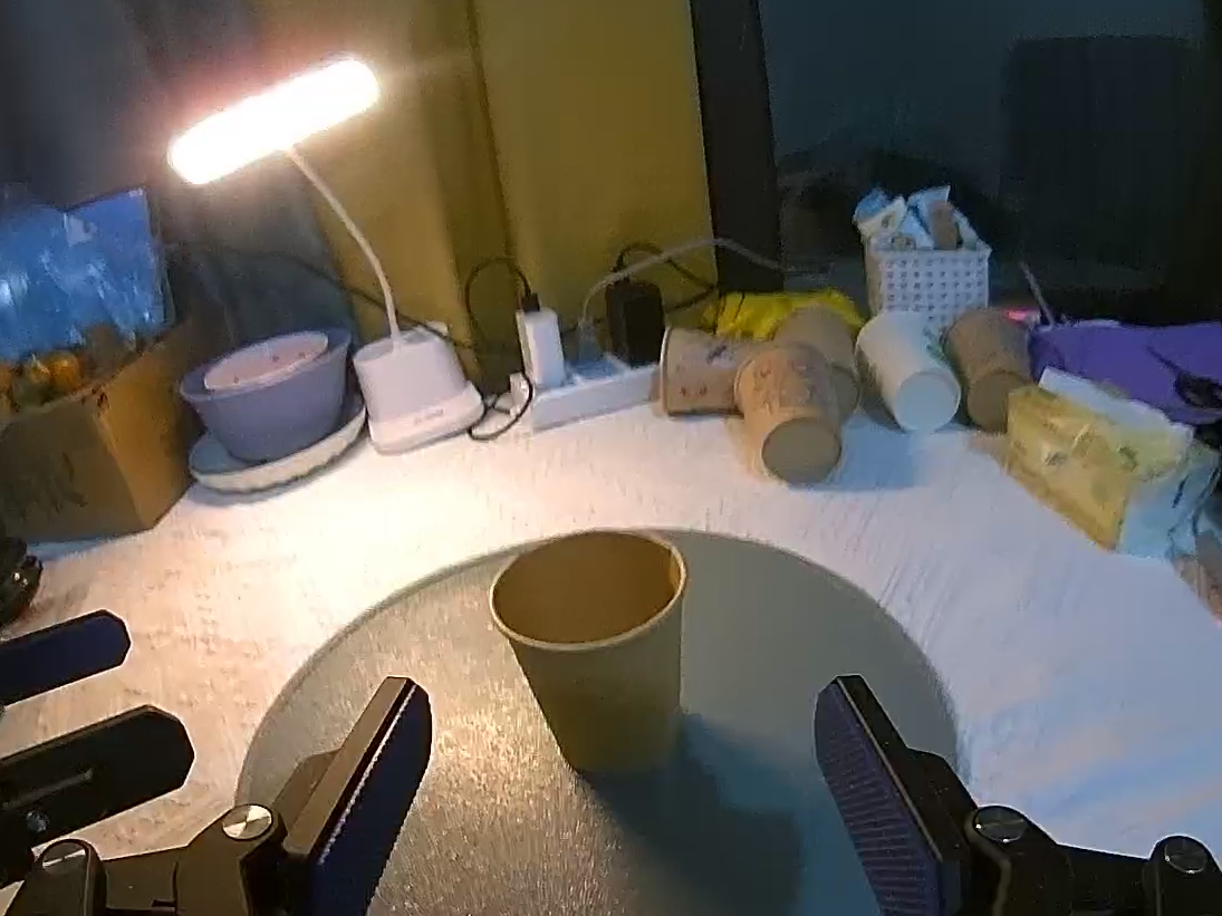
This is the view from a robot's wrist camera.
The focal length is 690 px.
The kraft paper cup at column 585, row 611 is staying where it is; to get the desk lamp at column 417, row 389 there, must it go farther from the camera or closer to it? closer
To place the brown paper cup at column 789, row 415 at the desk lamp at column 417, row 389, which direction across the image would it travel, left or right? left
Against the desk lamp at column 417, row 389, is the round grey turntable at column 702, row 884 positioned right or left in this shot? right
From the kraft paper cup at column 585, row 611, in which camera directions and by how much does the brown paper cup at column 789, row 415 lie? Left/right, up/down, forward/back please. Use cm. right 11.7 cm, up 9.7 cm, forward 13.6 cm
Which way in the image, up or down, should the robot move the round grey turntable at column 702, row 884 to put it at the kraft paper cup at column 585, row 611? up
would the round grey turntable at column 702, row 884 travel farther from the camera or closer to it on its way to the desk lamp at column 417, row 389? farther
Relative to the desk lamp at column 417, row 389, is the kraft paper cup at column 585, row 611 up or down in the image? down
